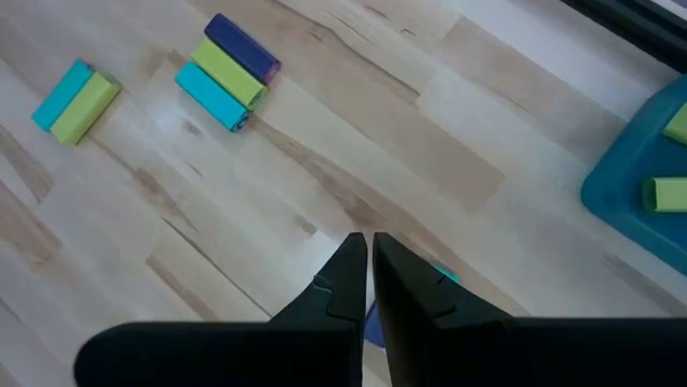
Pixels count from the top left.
If a curtain were drawn across the photo starting from the right edge, would the yellow-green block located at (89,103) be hidden before the centre is?
no

If this shot were printed on clear film and looked at from the front, would the purple block located at (225,33) appear on the right or left of the yellow-green block located at (89,103)?
right

Sweeping your gaze up the frame from its lower edge, which would you notice first, the purple block located at (225,33) or the yellow-green block located at (89,103)?
the yellow-green block

With y measured downward from the top of the image, whose center has the lower y number, the purple block located at (225,33) or the yellow-green block located at (89,103)?
the purple block

